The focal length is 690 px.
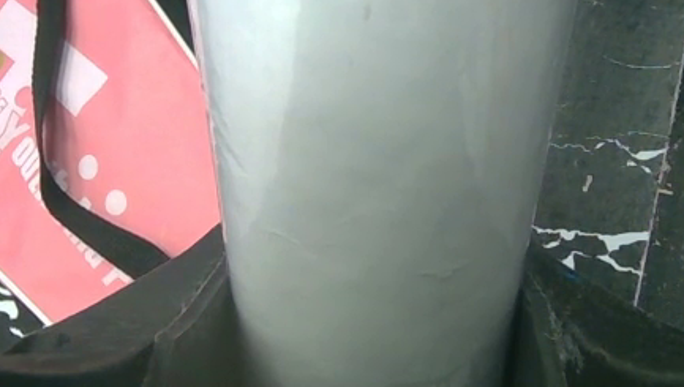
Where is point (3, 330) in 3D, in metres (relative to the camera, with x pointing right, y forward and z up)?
(-0.165, 0.351, -0.067)

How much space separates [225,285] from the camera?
100mm

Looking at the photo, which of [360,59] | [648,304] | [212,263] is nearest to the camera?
[360,59]

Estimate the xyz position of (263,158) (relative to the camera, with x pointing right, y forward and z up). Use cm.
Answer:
(-0.9, 8.1, 0.4)

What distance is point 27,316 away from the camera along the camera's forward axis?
34.8cm

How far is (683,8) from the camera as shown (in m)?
0.268

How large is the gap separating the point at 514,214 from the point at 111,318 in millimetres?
52

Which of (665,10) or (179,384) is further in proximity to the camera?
(665,10)

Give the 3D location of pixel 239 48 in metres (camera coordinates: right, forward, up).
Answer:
(-0.011, 0.075, 0.016)

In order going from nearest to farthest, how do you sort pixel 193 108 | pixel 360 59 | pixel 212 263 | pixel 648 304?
pixel 360 59
pixel 212 263
pixel 648 304
pixel 193 108

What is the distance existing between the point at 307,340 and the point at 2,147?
1.008 feet

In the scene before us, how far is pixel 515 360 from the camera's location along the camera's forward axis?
10.1cm

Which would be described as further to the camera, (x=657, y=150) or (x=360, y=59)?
(x=657, y=150)

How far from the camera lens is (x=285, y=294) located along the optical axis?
9.0 cm

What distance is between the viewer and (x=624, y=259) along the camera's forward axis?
10.42 inches

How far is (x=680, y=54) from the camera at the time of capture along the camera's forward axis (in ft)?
0.873

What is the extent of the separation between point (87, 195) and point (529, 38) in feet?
0.955

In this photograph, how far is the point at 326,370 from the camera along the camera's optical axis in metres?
0.094

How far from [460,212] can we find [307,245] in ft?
0.062

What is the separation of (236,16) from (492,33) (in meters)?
0.028

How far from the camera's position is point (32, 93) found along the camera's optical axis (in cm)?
34.3

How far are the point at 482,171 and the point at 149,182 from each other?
26.2 centimetres
